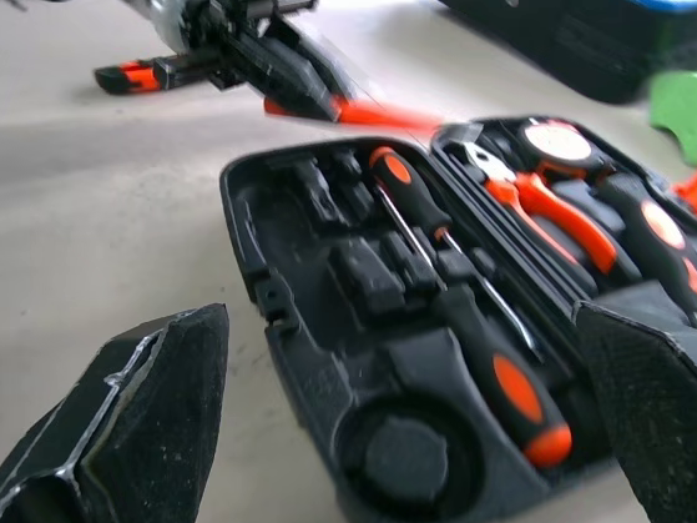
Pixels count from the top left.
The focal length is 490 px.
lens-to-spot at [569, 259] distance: 25.5 cm
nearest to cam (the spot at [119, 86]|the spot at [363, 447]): the spot at [363, 447]
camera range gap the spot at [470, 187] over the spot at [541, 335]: 5.9 cm
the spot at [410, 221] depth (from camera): 28.4 cm
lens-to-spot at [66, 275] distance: 26.0 cm
